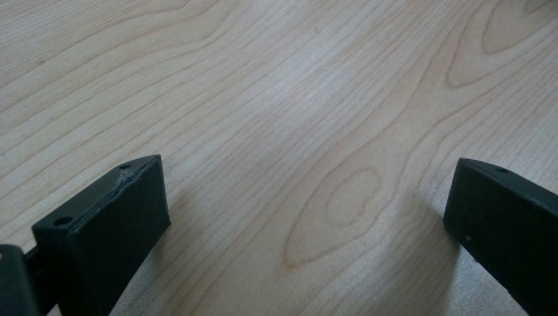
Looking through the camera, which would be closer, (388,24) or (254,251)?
(254,251)

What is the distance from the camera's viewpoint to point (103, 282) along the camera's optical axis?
2.35 inches

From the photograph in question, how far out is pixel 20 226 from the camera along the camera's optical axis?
0.314 feet

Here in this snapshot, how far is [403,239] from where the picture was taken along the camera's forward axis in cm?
9.3

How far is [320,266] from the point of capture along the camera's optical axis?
0.296ft

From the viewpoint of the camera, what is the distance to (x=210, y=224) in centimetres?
9.5

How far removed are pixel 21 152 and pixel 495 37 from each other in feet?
0.673

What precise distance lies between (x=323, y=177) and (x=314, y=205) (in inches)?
0.43

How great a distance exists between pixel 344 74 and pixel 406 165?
4.6cm

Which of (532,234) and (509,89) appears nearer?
(532,234)

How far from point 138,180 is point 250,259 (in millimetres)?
42

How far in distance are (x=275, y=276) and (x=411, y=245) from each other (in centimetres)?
4.5

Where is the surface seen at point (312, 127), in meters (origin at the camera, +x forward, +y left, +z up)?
(0.111, -0.013, 0.012)

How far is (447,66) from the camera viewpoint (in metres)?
0.124

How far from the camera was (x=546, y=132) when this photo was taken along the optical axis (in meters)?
0.110

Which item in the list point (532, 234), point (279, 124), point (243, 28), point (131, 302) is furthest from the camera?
point (243, 28)

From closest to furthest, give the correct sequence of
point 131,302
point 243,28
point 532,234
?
1. point 532,234
2. point 131,302
3. point 243,28

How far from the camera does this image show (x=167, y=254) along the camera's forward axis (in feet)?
0.301

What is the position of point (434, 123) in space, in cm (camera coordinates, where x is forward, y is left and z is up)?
(11.2, -6.1, 1.3)

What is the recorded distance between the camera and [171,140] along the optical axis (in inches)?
4.27

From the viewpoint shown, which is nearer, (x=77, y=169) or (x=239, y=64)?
(x=77, y=169)

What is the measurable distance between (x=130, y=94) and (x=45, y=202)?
5.0 centimetres

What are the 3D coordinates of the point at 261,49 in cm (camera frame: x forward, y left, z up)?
(12.7, 0.8, 4.8)
